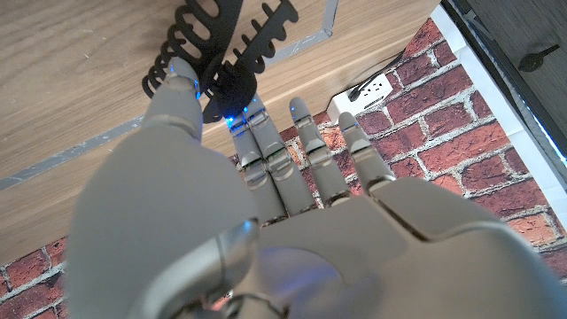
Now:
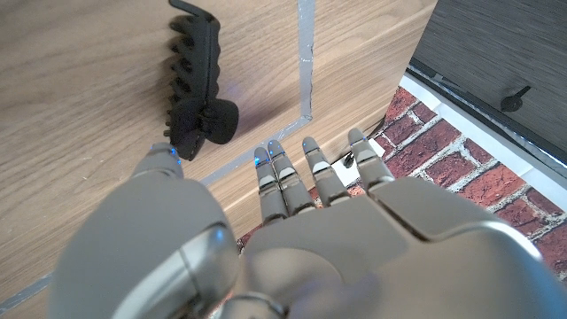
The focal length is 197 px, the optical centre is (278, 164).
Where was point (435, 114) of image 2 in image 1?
[454, 58]
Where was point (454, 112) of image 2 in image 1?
[474, 60]
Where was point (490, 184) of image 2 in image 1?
[478, 139]
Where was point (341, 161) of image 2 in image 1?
[346, 93]
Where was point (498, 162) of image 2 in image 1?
[494, 119]
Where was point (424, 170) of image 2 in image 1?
[423, 116]
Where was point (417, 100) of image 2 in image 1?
[442, 38]
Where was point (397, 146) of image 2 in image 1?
[405, 87]
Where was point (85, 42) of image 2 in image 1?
out of view
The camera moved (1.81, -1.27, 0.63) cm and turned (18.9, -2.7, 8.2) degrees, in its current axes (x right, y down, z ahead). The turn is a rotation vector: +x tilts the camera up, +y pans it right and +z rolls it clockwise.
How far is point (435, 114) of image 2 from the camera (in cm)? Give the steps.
Match in image 1: (454, 58)
Lens distortion: small, but non-square pixels can throw off triangulation
Estimated depth ≈ 51.7 cm
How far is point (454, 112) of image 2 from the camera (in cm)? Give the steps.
Match in image 1: (474, 60)
Lens distortion: small, but non-square pixels can throw off triangulation
Estimated depth ≈ 50.3 cm
